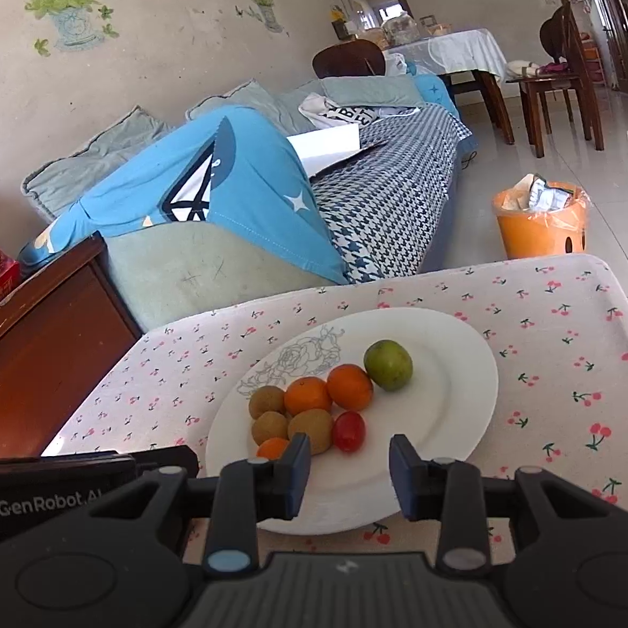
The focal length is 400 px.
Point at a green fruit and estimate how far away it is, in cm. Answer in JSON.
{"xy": [388, 364], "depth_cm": 25.0}
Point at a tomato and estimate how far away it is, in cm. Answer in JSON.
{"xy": [349, 427], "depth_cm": 23.4}
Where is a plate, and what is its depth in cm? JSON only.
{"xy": [445, 408], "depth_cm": 23.5}
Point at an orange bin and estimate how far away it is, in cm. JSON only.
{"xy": [532, 233], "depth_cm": 65.8}
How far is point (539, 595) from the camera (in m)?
0.045
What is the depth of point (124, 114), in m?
0.882
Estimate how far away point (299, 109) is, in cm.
141.8
